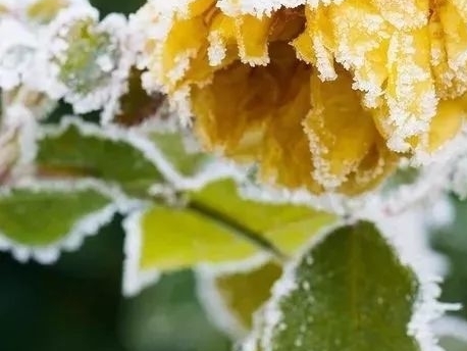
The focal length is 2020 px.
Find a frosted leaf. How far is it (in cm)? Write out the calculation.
Pixel: (87, 58)
Edge pixels: (85, 112), (88, 10)
Span in pixels = √((88 - 85)² + (112 - 10)²) = 102 px
Real span ≈ 1.7 cm
Distance = focal length × real span / span in pixels = 2020 × 1.7 / 102 = 33.7 cm
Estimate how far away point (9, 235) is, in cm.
37.2
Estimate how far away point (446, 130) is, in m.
0.306
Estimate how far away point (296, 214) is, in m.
0.363
